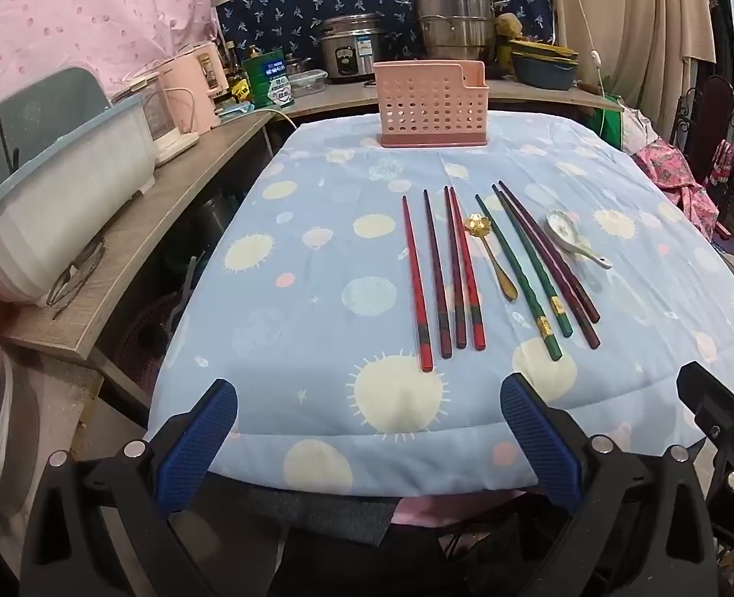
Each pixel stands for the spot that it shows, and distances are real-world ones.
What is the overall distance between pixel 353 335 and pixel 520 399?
0.173m

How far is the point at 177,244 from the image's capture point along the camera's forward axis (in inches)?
27.37

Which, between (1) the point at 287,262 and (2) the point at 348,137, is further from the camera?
(2) the point at 348,137

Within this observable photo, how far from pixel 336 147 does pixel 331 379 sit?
1.401 feet

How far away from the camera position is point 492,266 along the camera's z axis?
285 mm

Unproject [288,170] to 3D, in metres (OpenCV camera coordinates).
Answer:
(-0.127, -0.205, 0.479)

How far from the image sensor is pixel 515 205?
0.347m

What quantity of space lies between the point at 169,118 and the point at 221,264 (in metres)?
0.610

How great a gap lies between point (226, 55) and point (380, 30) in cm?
70.3

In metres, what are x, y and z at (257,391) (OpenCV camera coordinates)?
(-0.084, 0.072, 0.233)

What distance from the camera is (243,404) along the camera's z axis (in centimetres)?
22.9

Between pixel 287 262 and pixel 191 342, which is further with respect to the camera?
pixel 287 262

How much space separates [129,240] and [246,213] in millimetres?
173

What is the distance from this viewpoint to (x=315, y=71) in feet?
2.981

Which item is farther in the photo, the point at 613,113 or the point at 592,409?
the point at 613,113

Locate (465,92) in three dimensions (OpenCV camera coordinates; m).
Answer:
(0.156, -0.323, 0.418)

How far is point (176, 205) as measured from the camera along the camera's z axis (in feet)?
1.260

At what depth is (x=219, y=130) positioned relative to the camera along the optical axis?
670 mm

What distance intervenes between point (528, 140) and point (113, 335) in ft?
3.040

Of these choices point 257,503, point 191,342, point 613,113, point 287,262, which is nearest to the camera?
point 257,503

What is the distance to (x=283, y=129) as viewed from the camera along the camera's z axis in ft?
2.689

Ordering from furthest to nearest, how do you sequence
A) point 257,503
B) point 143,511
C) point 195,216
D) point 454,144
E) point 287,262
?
point 195,216, point 454,144, point 287,262, point 257,503, point 143,511

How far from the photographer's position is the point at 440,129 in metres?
0.469
